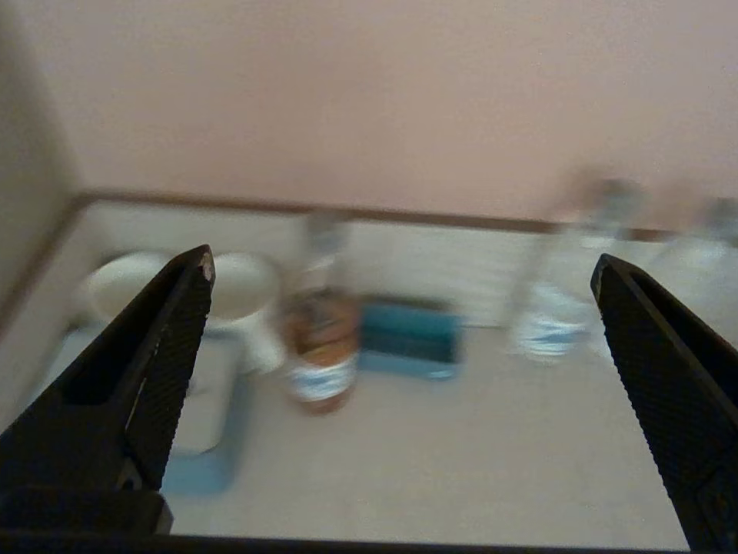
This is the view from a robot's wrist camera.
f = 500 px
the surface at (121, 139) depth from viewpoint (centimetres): 45.3
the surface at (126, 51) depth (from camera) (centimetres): 39.9
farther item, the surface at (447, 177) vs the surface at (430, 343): surface at (430, 343)
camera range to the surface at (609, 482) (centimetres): 48.0
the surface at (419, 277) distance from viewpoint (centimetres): 54.0
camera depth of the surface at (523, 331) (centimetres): 55.1
